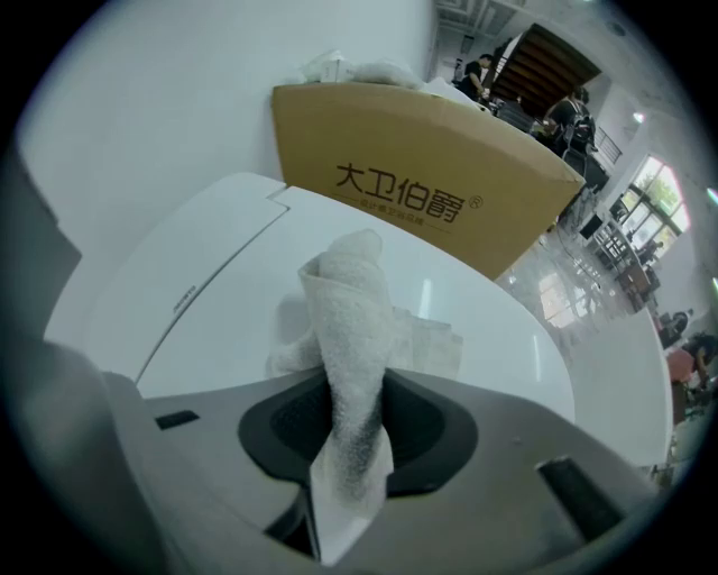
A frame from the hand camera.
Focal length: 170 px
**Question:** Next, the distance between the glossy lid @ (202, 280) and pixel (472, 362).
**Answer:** 28.4 centimetres

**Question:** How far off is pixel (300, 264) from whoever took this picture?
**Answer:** 17.0 centimetres

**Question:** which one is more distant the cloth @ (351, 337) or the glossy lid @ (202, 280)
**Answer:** The glossy lid

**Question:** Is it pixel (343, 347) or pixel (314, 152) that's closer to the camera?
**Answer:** Pixel (343, 347)

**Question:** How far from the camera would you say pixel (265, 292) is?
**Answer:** 14.9 centimetres

